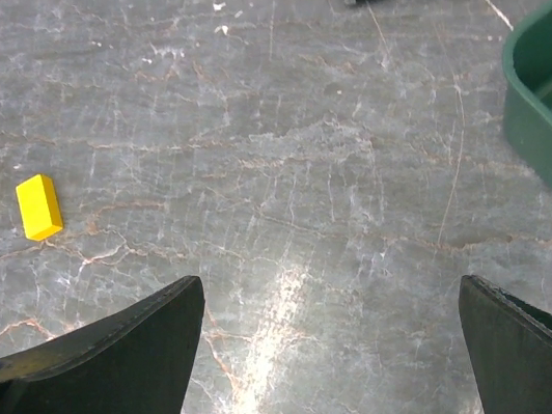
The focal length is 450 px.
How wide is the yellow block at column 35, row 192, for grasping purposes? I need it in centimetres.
roughly 3.0 cm
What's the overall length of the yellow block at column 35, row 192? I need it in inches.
Estimated 2.1 in.
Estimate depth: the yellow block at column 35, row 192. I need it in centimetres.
It's roughly 36.8 cm from the lens.
